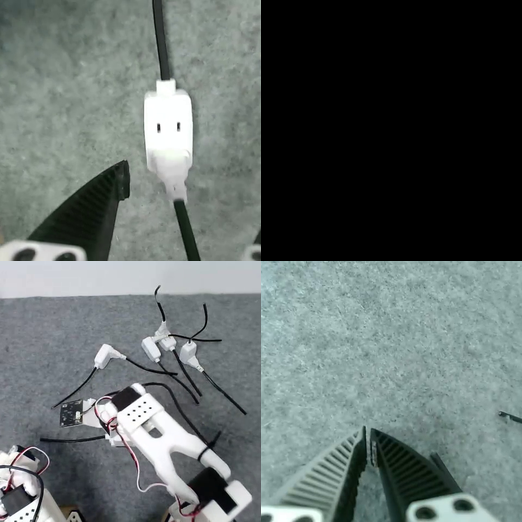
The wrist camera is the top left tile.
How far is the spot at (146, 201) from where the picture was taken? Looks like 194 millimeters.
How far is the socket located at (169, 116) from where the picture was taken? Looks like 143 millimeters.
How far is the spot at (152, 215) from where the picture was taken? Looks like 199 millimeters.
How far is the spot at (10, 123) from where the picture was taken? Looks like 172 millimeters.
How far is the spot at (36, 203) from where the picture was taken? Looks like 198 millimeters.
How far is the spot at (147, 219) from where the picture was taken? Looks like 201 millimeters.
